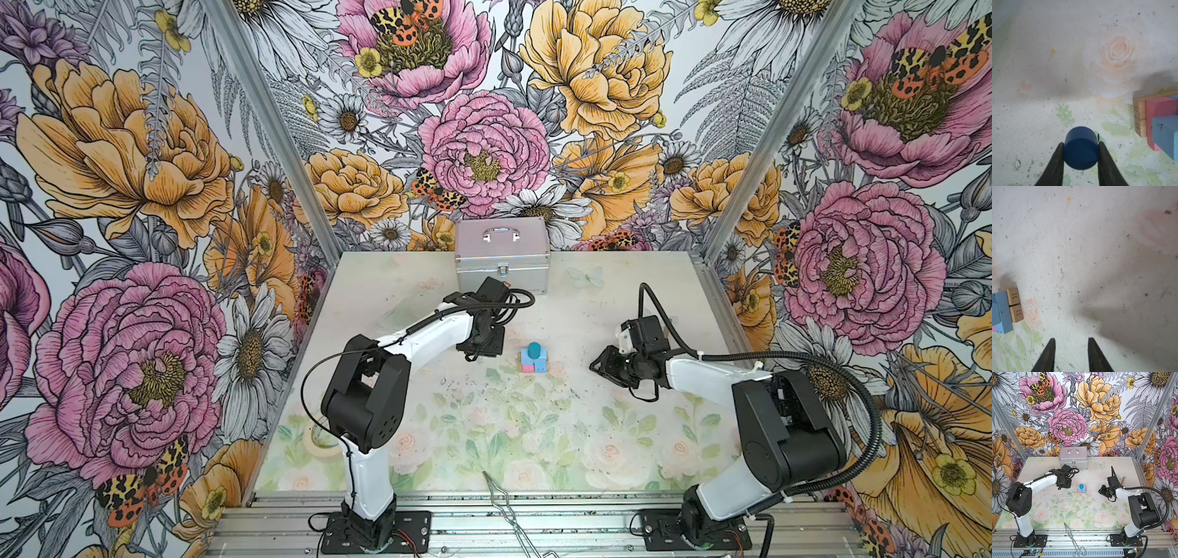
How far in front of the tool tip does the blue slab at pixel (x=1002, y=313) sit along the gripper's axis, ignoring sideways offset? In cm, please. Tell me briefly.
About 6.3 centimeters along the axis.
Which side of the fingers is the blue slab at pixel (x=1002, y=313) on, and how far over? In cm, please. Tell me briefly.
Estimate: 10.2 centimeters left.
